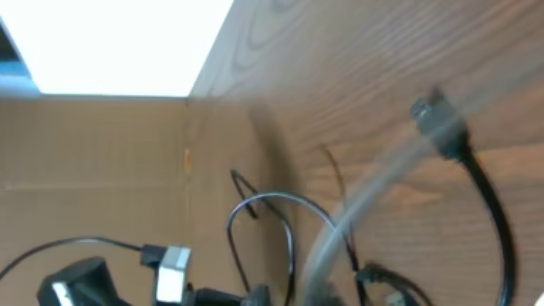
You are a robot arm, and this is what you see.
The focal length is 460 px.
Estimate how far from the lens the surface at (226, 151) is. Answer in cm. 74.4 cm
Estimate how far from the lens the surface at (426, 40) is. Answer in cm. 26.1 cm
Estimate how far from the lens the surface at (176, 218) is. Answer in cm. 113.2 cm
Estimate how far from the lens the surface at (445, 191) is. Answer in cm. 25.0 cm
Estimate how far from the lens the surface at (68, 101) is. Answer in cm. 108.0 cm
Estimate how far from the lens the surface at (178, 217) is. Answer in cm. 113.4 cm
